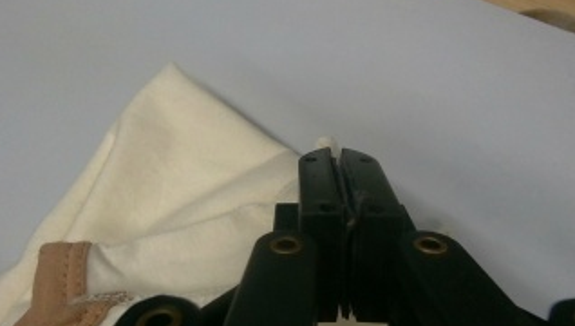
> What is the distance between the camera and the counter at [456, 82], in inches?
~7.0 in
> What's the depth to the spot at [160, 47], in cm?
~21.0 cm
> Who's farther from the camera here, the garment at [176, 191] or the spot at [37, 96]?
the spot at [37, 96]
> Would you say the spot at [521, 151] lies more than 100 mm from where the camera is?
yes
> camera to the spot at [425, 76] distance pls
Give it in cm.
~18.2 cm
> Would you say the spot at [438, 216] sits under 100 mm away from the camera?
no
